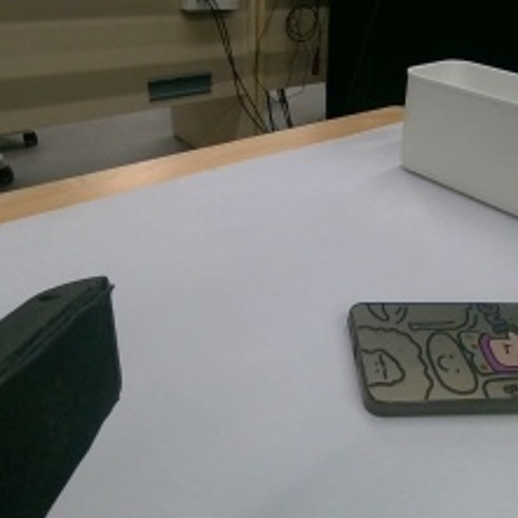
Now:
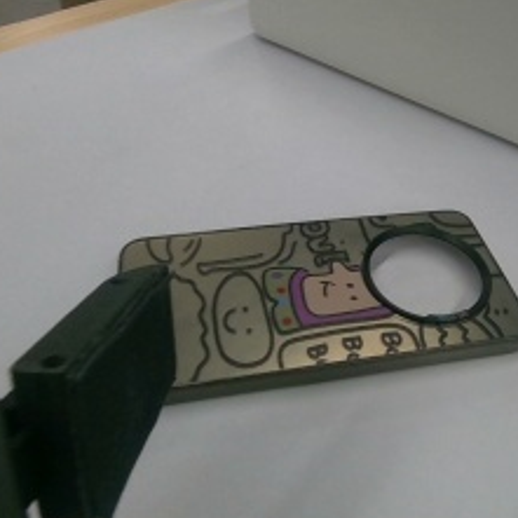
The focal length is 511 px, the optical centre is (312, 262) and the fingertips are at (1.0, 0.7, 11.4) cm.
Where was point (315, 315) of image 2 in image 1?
[503, 365]
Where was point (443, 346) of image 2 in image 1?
out of view
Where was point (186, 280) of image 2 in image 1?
[404, 333]
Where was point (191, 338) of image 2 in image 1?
[417, 371]
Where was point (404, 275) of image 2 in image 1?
out of view
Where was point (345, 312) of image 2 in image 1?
out of view
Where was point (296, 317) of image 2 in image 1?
[490, 365]
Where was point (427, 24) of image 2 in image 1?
out of view
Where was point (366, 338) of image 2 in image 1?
out of view
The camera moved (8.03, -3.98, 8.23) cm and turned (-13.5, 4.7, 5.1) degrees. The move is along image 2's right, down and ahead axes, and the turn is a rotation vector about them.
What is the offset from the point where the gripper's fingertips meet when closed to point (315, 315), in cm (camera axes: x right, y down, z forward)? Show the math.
In image 1: (503, 365)
Lens distortion: small
With the camera's turn undone = (503, 365) rotated by (13.5, -4.7, -5.1) degrees = (457, 227)
Disparity in x = 457 − 315 = 142 px
Pixels from centre = 457 − 312 = 145 px
Depth = (focal length × move right − pixels from centre × move ahead) ÷ disparity = (511 × 8.03 − 145 × 8.23) ÷ 142 = (4103.33 − 1193.35) ÷ 142 = 2909.98 ÷ 142 = 20.5 cm
Right of the camera = (x − centre x) × depth ÷ focal length = (315 − 312) × 20.5 ÷ 511 = 0.1 cm
Down from the camera = (y − centre y) × depth ÷ focal length = (315 − 262) × 20.5 ÷ 511 = 2.1 cm
Offset = (right, down, depth) − fingertips = (0.1, 2.1, 20.5) − (1.0, 0.7, 11.4) = (-0.9, 1.4, 9.1) cm
If I closed now, would that point be between the fingertips? no
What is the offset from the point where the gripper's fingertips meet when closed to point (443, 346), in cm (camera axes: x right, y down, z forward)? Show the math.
In image 1: out of view, so can't triangulate
Estimated depth ≈ 19.7 cm
Right of the camera = (x − centre x) × depth ÷ focal length = (443 − 312) × 19.7 ÷ 511 = 5.1 cm
Down from the camera = (y − centre y) × depth ÷ focal length = (346 − 262) × 19.7 ÷ 511 = 3.2 cm
Offset = (right, down, depth) − fingertips = (5.1, 3.2, 19.7) − (1.0, 0.7, 11.4) = (4.1, 2.5, 8.3) cm
If I closed now, would that point be between the fingertips? no
